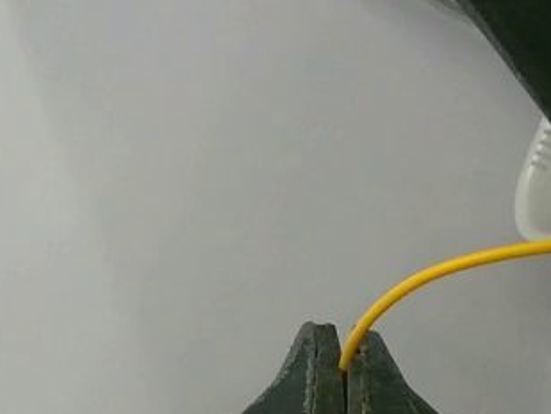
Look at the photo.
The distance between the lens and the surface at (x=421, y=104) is 77.6 centimeters.
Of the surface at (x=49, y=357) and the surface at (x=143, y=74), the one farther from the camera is the surface at (x=143, y=74).
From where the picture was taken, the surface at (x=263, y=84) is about 73.5 centimeters away.
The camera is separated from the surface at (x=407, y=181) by 73.7 centimeters.
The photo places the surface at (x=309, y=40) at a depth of 76.8 centimeters.
